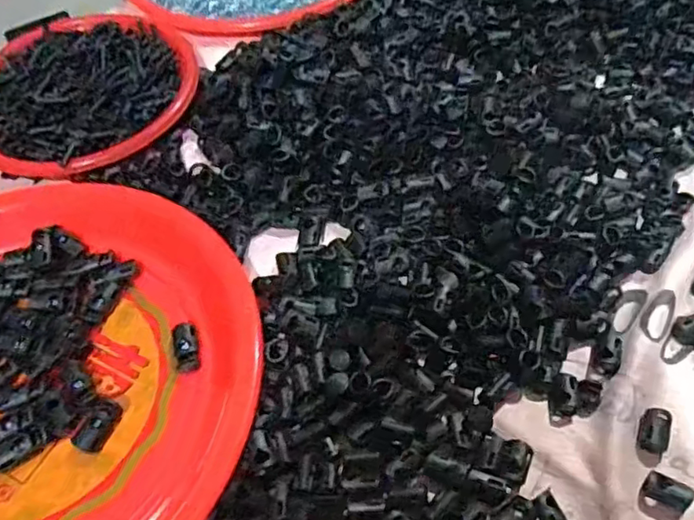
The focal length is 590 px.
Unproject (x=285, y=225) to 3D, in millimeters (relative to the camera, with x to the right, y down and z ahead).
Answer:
(-36, -20, 363)

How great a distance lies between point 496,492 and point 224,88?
0.318m

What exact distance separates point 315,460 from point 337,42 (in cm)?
27.3

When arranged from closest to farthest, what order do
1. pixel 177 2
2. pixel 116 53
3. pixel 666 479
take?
pixel 666 479, pixel 116 53, pixel 177 2

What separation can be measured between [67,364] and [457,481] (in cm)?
21.4

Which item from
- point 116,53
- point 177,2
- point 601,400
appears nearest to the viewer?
point 601,400

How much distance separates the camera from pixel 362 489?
0.270m

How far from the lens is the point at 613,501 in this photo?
25.8cm

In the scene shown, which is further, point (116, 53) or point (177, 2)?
point (177, 2)

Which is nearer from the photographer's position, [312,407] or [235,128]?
[312,407]

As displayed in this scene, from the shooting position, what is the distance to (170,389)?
12.57 inches

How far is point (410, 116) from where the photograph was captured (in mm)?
381

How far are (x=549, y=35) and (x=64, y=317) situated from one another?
0.373m

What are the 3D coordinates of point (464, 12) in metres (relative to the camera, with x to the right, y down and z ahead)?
(0.087, -0.181, 0.438)

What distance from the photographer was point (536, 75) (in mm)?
427

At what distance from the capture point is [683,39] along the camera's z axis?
416 millimetres

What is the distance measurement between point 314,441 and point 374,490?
0.039 meters

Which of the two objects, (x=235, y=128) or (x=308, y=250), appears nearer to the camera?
(x=308, y=250)

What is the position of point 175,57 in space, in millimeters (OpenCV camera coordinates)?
(-124, -146, 447)

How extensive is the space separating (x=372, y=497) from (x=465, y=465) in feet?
0.152

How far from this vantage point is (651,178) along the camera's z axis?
0.362 metres

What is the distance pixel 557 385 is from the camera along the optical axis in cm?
29.6

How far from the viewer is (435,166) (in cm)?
36.6
